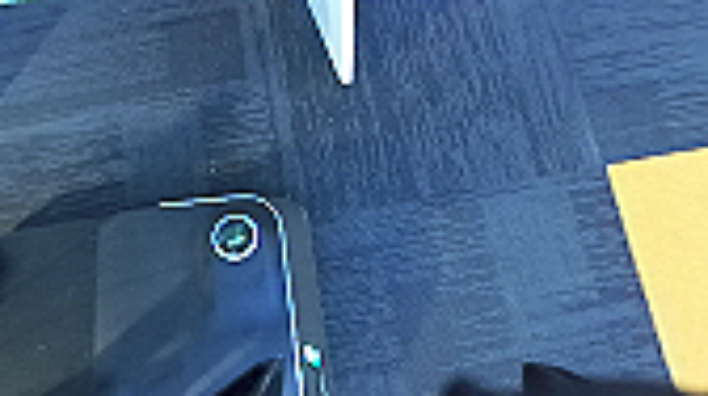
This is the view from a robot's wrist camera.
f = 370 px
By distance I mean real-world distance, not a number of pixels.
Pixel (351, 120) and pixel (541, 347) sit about 55 centimeters from each other.
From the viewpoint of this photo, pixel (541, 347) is 66 centimeters away.
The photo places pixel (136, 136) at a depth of 75 centimeters.
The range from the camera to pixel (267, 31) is 78 centimeters.
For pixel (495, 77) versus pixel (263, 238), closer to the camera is pixel (263, 238).
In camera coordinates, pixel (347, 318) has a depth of 68 centimeters.
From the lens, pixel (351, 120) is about 75 centimeters away.
